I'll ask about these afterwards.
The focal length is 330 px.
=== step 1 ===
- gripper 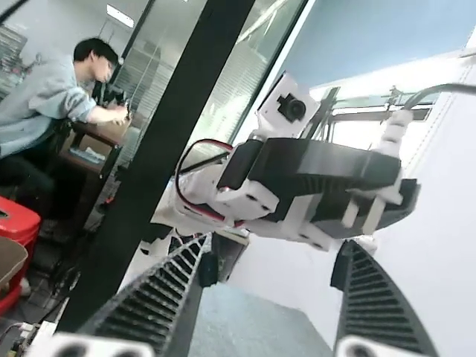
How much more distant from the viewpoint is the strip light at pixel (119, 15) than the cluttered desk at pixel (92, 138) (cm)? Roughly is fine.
41 cm.
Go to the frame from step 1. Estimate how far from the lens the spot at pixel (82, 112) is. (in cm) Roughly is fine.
155 cm.
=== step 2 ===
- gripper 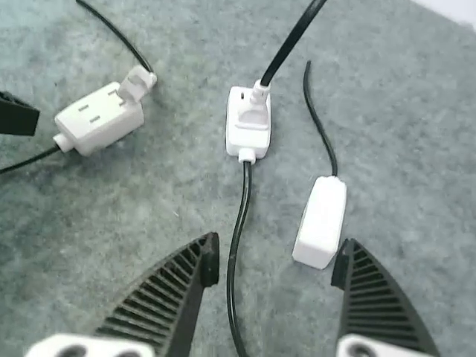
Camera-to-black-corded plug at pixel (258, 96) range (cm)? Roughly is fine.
20 cm.
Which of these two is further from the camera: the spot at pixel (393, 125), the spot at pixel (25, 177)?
The spot at pixel (393, 125).
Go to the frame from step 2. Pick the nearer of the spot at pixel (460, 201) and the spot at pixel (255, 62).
The spot at pixel (460, 201).
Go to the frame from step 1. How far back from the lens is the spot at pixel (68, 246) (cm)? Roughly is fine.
178 cm.
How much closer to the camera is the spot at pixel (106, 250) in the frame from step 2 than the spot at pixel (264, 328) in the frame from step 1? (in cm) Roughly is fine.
57 cm.
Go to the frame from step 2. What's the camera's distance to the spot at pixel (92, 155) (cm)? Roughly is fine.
22 cm.
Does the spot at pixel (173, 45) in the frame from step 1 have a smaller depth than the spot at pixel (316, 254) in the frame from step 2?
No.
